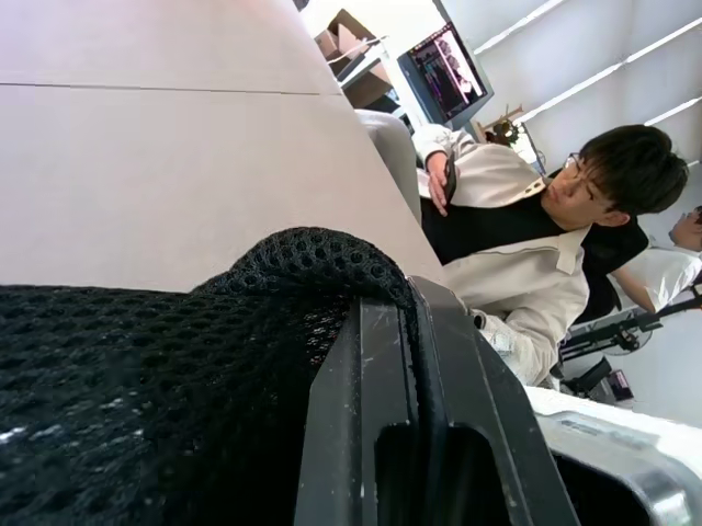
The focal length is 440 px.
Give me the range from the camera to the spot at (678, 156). 33.6 inches
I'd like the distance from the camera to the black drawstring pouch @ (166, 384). 2.7 inches
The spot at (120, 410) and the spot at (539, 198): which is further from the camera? the spot at (539, 198)
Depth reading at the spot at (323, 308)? 3.8 inches
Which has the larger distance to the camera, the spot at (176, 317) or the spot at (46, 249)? the spot at (46, 249)
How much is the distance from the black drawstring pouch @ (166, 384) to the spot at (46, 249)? 5.3 inches
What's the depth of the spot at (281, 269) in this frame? 3.8 inches
